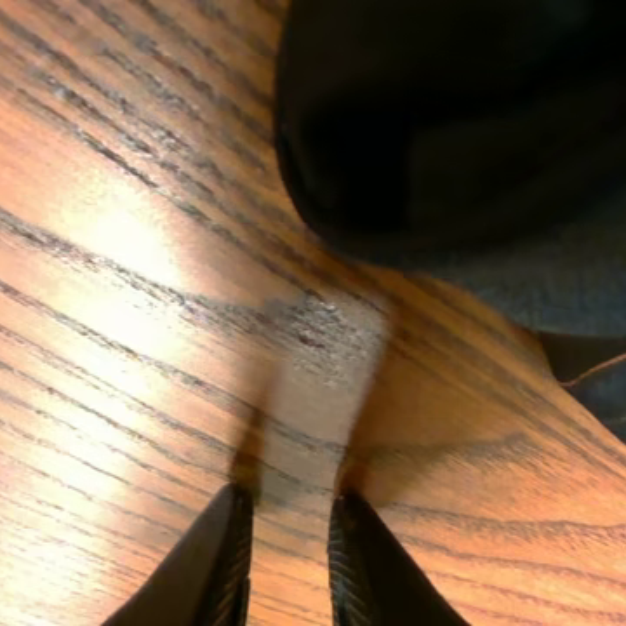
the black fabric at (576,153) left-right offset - Right by 28mm
